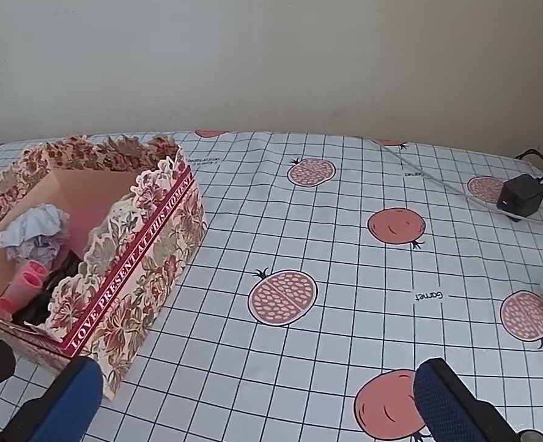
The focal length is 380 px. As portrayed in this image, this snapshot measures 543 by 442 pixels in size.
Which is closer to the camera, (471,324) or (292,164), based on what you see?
(471,324)

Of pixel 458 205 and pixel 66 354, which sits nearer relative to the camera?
pixel 66 354

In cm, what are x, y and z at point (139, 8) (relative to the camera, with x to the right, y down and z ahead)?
(-23.1, -38.6, 57.0)

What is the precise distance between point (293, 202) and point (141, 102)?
0.422 metres

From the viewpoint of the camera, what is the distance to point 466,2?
45.3 cm

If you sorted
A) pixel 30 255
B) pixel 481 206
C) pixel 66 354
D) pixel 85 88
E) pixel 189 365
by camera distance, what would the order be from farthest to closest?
pixel 85 88 > pixel 481 206 > pixel 30 255 > pixel 189 365 > pixel 66 354

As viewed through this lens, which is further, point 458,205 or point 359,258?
point 458,205

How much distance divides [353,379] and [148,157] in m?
0.308

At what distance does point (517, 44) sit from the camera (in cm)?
46.6

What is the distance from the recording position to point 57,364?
0.255 metres

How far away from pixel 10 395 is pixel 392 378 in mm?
367

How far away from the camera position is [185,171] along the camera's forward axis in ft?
1.252

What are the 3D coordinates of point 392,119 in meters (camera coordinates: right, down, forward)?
(0.210, -0.178, 0.614)

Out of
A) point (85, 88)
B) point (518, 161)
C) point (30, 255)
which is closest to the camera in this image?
point (30, 255)

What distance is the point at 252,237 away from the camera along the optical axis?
17.03 inches

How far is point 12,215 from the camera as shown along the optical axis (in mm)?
393

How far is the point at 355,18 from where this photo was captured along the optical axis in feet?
1.710

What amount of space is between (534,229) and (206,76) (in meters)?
0.580

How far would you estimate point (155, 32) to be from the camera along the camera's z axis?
596 millimetres

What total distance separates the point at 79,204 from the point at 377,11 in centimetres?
53.1

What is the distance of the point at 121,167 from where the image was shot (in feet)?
1.375

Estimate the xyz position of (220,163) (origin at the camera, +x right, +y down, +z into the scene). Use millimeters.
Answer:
(-76, -86, 558)

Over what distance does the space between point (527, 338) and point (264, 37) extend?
0.565m
